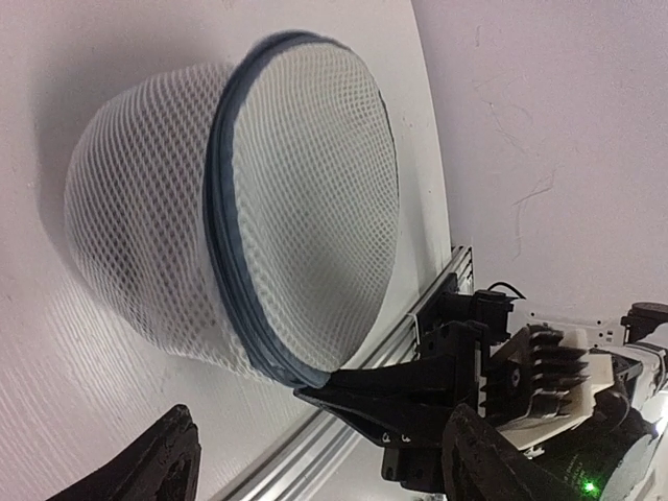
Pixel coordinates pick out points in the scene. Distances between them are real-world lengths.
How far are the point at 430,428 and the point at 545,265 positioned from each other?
25.64 inches

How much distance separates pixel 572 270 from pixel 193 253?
2.475 ft

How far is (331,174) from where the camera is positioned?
6.27 inches

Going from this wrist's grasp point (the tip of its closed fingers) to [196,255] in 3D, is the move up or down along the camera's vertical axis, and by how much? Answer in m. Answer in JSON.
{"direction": "up", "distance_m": 0.049}

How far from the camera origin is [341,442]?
0.395m

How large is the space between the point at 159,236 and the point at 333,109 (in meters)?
0.095

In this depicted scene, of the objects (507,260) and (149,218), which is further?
(507,260)

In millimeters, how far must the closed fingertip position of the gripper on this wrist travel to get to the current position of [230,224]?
70

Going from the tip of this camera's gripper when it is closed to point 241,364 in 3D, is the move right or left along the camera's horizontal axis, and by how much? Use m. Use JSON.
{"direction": "left", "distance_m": 0.032}

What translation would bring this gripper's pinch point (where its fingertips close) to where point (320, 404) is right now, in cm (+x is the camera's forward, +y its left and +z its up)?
(8.1, 0.1, -3.1)

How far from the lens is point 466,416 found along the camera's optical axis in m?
0.083

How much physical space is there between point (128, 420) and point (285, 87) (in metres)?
0.233

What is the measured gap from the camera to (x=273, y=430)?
0.319 m

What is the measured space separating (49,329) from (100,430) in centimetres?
7.9

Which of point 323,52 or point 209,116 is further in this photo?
point 323,52

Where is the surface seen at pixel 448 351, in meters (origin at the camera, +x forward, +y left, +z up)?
(0.186, -0.069, -0.059)

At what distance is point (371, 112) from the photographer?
0.603 feet

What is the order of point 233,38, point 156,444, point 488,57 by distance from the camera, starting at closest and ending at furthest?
1. point 156,444
2. point 233,38
3. point 488,57

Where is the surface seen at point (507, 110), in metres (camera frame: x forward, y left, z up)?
(0.599, -0.355, 0.263)

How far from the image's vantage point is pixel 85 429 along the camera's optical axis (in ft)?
0.579

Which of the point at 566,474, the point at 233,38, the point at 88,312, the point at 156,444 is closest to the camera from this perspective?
the point at 156,444

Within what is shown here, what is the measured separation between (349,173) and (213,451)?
25.3 cm

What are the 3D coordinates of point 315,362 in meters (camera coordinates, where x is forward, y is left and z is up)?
(0.151, 0.004, -0.052)

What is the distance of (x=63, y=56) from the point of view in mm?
159

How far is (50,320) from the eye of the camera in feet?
0.546

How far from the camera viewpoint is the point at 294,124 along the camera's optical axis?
0.139 meters
